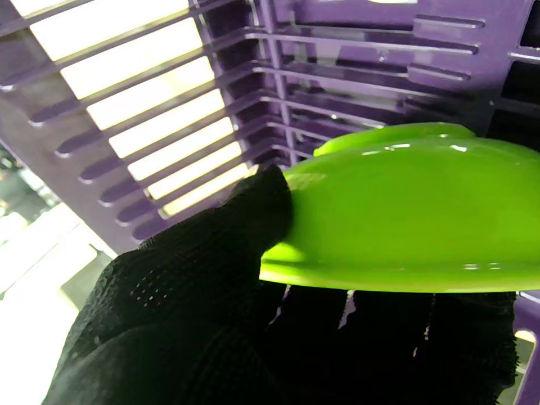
> Is the surface at (x=302, y=241) further away from the camera than the surface at (x=394, y=74)?
no
> Is the surface at (x=482, y=158) less than 14 cm away from where the picture was taken?
yes
> Say how far the surface at (x=16, y=189) is from the surface at (x=394, y=74). Use a full sentence.
Taking depth into account, the surface at (x=16, y=189) and the surface at (x=394, y=74) are 367.9 cm apart.
> What's the distance from my viewpoint to the surface at (x=119, y=101)? Use a full sentence.
The range from the camera to the surface at (x=119, y=101) is 18.3 cm.
> What's the z-distance of the surface at (x=16, y=189) from the camera? Use a full sentence.
Along the camera's viewing axis, the surface at (x=16, y=189) is 289.9 cm out.
> At what distance from the camera does the surface at (x=458, y=206) appear? Use a full sentence.
The distance between the lens and the surface at (x=458, y=206) is 8.2 cm.
